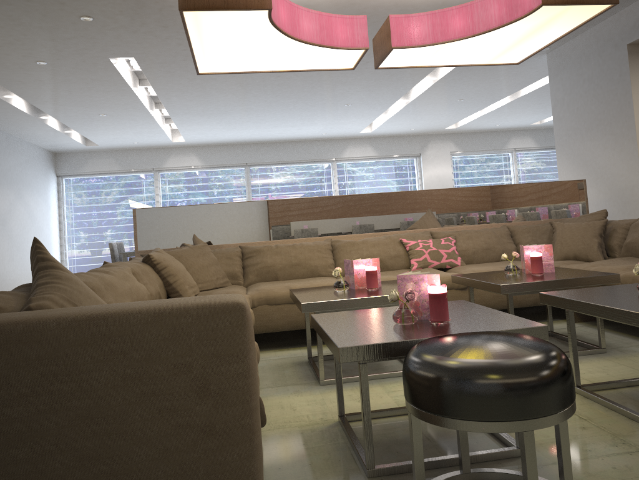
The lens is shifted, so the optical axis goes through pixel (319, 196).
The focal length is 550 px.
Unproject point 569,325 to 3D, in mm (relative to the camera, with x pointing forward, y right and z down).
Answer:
(2310, 1046, 538)

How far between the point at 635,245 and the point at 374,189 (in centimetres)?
774

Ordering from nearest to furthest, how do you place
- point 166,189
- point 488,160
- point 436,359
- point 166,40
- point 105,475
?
point 105,475 < point 436,359 < point 166,40 < point 166,189 < point 488,160

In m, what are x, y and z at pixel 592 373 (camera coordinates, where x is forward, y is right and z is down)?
(2.55, 1.26, 0.82)

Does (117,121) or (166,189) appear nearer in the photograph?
(117,121)

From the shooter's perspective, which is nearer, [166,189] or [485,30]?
[485,30]

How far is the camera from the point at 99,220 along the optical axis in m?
10.5

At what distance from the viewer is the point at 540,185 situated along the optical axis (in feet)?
15.4

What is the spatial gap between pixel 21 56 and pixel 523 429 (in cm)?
524

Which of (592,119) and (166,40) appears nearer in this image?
(166,40)

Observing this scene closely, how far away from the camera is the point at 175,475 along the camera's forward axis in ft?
3.65

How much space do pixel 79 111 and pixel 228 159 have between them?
3.80 meters

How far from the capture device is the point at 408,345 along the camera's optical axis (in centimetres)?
163

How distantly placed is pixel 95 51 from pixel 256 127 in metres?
4.36

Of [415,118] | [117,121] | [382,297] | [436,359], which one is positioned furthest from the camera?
[415,118]

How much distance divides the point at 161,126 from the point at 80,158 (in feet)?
8.66

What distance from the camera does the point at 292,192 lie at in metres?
11.0

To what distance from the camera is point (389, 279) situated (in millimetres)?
3631

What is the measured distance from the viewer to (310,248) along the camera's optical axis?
4.09m

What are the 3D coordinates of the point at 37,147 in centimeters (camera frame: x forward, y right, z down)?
(946, -483, -84)

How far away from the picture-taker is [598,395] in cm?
217

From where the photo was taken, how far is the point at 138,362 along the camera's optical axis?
44.0 inches

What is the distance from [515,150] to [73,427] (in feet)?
38.3
